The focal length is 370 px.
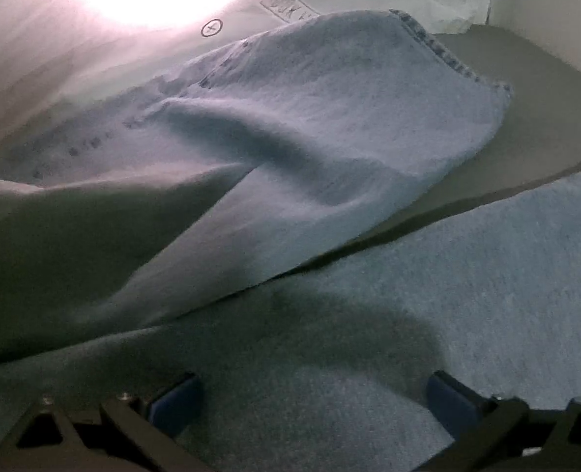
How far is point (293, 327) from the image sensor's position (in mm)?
158

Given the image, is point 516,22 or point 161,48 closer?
point 161,48

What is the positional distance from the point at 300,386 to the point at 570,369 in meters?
0.136

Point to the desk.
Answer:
(556, 108)

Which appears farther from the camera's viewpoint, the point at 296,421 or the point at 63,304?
the point at 63,304

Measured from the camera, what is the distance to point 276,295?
0.170 m

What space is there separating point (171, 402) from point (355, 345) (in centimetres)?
8.4

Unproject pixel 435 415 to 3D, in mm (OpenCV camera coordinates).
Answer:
(51, 62, 110)

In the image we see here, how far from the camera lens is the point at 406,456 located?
0.353 feet

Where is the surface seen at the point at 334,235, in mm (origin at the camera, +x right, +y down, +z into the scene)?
(21, 0, 175)

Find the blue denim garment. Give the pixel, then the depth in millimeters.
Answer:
(507,300), 163 millimeters

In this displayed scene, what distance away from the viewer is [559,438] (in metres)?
0.053

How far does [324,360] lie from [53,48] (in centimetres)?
39.4

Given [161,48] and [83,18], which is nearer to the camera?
[83,18]

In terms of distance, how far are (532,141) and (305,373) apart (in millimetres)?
280

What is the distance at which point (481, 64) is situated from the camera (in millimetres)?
385

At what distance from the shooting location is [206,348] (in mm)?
143

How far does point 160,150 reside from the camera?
10.65 inches

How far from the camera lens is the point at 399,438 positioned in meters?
0.113
